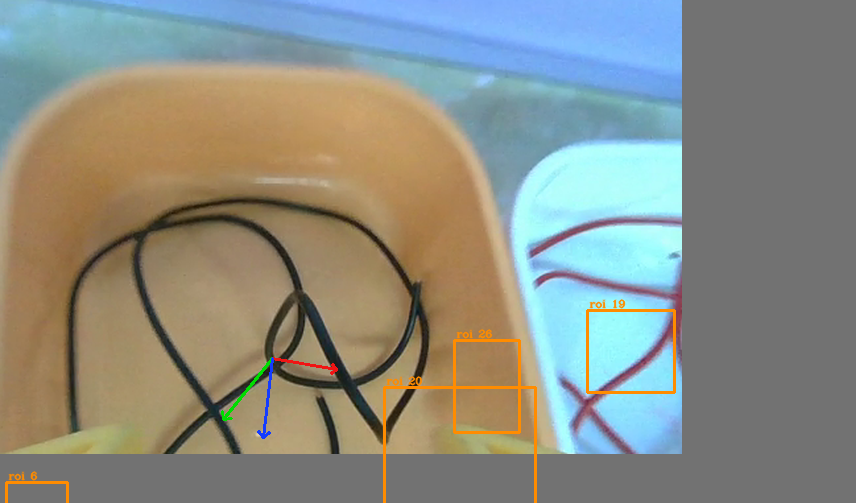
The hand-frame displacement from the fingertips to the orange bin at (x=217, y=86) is 0.027 metres left, 0.036 metres up and 0.121 metres forward.
